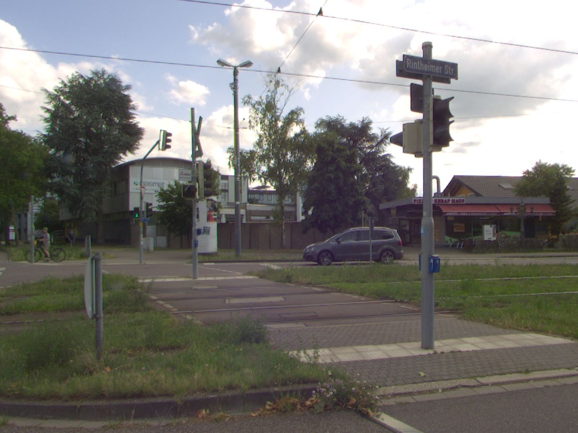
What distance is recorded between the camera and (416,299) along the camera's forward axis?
9.01 metres

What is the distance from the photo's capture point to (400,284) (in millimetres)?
12103

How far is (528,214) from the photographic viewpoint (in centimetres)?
3243

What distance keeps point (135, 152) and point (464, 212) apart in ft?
111

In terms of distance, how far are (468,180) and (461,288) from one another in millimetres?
38139

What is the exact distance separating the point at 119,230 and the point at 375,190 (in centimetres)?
3210

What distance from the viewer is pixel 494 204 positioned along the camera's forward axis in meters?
33.6

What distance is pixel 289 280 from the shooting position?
1280cm

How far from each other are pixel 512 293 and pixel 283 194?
2426 centimetres

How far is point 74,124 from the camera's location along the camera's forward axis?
4541 centimetres

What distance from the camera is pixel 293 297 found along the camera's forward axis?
963 cm

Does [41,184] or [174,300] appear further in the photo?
[41,184]

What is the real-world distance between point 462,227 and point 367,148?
30424 millimetres

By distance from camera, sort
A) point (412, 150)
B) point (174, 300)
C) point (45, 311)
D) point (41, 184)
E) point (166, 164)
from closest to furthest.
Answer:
point (412, 150), point (45, 311), point (174, 300), point (41, 184), point (166, 164)

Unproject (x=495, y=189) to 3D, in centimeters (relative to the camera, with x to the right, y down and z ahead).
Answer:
(2120, -271, 4228)

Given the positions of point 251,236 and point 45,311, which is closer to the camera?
point 45,311

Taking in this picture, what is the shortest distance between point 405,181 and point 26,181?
4471 cm

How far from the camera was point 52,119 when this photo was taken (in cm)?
4504

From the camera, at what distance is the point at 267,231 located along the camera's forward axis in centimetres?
3845

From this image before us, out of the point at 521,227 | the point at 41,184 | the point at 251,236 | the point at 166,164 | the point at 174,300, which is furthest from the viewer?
the point at 166,164

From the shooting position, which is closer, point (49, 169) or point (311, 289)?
point (311, 289)

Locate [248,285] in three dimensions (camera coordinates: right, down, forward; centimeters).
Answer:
(-111, 185, 1221)

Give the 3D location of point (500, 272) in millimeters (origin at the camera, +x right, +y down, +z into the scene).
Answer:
(7238, 1841, 14016)
